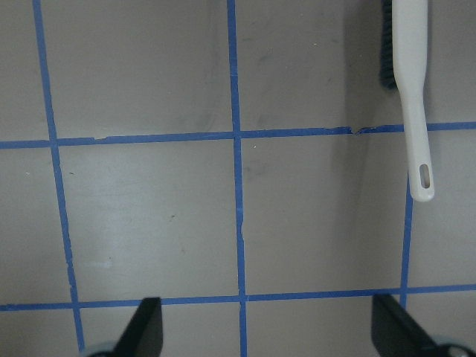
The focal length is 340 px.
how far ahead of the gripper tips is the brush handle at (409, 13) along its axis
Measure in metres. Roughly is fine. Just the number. 0.25
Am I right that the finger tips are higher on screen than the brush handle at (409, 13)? no
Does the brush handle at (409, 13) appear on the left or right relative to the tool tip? right
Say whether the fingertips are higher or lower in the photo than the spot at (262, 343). higher
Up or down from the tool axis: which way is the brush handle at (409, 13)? up
